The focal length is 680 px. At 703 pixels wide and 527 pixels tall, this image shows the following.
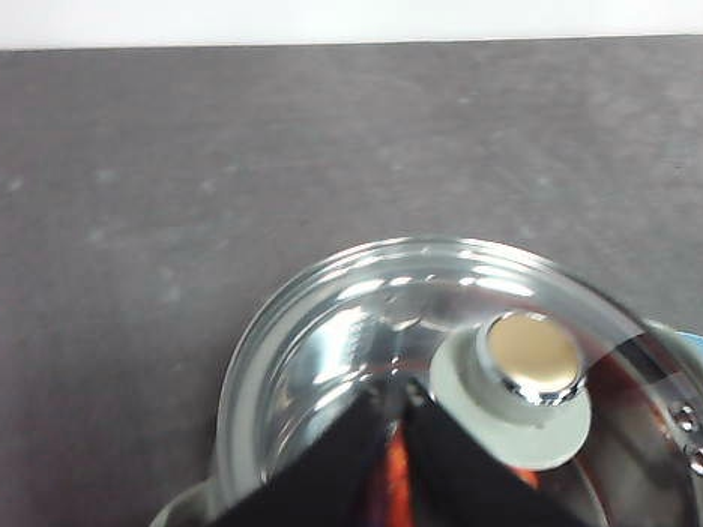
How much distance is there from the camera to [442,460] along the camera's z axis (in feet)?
0.311

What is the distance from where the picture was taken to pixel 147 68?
697mm

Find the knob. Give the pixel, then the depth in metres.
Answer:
(514,386), 0.250 metres

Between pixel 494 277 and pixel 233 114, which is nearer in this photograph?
pixel 494 277

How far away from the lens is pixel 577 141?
28.89 inches

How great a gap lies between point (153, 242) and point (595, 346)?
33.6 centimetres

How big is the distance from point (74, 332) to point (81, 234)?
0.311 ft

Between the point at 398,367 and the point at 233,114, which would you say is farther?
the point at 233,114

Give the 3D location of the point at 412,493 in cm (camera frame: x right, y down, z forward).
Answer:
(1.0, 3.7, 11.1)

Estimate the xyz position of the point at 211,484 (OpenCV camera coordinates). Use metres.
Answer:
(-0.056, 0.088, 0.278)

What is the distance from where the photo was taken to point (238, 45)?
2.477ft

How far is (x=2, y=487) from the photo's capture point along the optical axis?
38.7 cm

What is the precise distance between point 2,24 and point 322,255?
1.255ft

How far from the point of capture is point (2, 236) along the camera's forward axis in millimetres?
517

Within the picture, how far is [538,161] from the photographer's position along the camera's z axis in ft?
2.282

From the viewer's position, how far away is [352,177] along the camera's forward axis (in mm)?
627

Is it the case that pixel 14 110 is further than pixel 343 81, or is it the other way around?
pixel 343 81

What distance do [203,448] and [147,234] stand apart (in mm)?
192
